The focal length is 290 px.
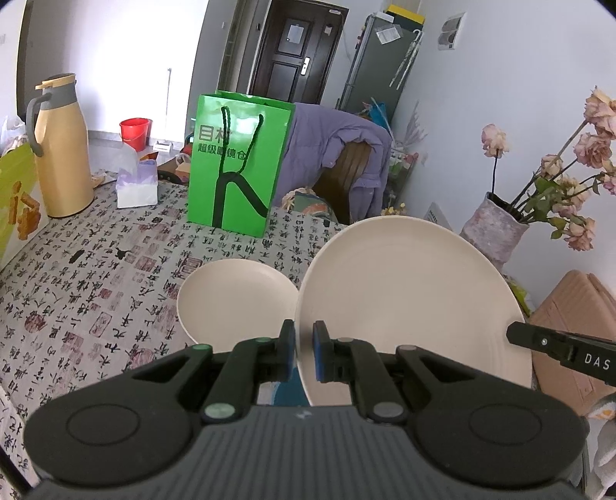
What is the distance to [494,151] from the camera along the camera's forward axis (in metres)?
0.49

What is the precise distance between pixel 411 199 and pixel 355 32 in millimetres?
3570

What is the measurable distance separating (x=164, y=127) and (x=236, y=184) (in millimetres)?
2753

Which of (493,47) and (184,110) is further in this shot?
(184,110)

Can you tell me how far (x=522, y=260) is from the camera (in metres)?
0.83

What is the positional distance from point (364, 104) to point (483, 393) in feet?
10.27

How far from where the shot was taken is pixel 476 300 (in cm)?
22.1

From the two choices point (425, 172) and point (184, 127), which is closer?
point (425, 172)

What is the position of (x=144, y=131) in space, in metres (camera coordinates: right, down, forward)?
(-1.673, -1.304, 2.461)

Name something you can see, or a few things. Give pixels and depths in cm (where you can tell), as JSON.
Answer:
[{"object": "smooth tan plastic jug", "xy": [62, 146]}, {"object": "smaller plate", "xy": [235, 300], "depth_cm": 48.7}, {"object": "glossy green paper bag", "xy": [239, 162], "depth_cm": 53.5}, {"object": "large cream plate", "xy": [407, 300], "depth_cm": 21.6}]

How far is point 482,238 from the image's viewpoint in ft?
1.85

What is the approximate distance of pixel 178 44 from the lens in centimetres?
202.4

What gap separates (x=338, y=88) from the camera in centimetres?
421.4

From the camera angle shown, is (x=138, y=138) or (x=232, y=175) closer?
(x=232, y=175)

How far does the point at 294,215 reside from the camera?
0.75m

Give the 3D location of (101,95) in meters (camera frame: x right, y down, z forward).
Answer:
(-2.341, -1.842, 2.292)

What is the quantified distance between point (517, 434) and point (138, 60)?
3406mm

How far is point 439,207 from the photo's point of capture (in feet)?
5.15
